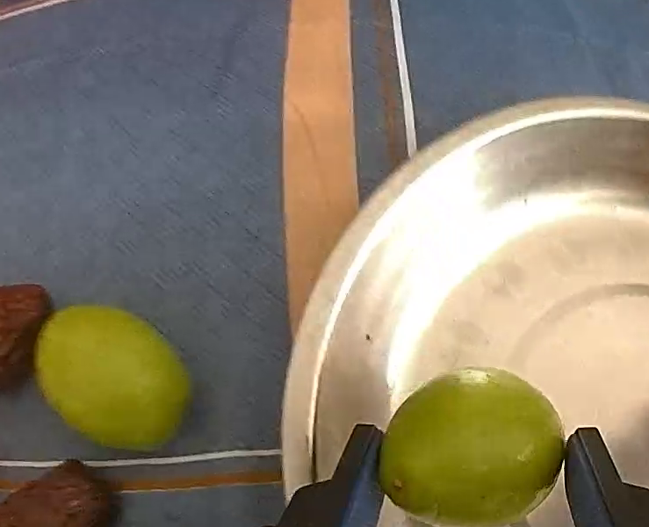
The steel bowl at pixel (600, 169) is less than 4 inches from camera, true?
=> no
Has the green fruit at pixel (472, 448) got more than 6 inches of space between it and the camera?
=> no
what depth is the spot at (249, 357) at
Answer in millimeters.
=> roughly 167 millimeters
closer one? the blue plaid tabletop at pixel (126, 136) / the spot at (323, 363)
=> the spot at (323, 363)
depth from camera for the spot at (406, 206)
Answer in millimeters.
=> roughly 153 millimeters
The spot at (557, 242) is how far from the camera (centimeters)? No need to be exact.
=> roughly 18 centimeters
